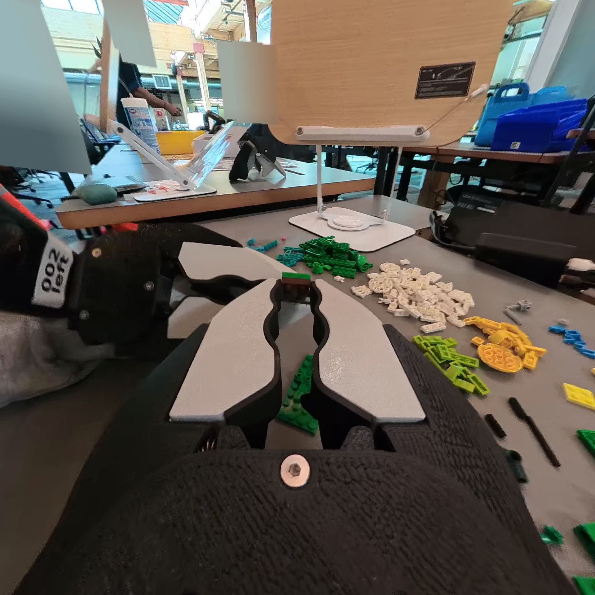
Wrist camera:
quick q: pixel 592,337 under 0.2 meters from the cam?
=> nope
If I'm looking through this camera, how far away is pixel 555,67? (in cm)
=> about 256.8 centimeters
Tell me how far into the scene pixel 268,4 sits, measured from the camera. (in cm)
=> about 485.6 centimeters
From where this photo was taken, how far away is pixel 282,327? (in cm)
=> about 26.4 centimeters
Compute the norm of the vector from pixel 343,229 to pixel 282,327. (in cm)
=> about 29.6 centimeters
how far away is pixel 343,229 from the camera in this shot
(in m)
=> about 0.486 meters
